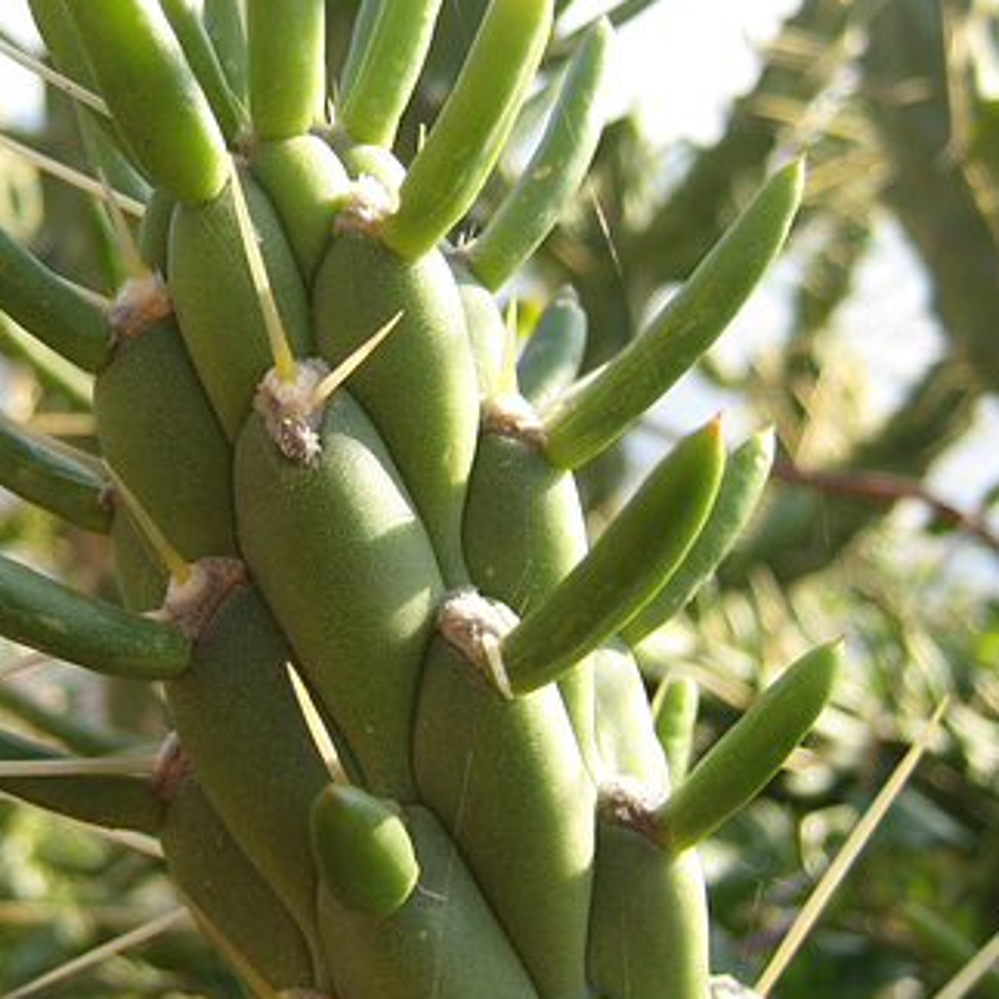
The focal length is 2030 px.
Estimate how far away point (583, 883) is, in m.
0.219
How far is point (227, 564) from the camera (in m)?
0.221
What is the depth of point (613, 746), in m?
0.234
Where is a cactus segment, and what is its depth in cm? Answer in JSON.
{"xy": [344, 576], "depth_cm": 21.2}
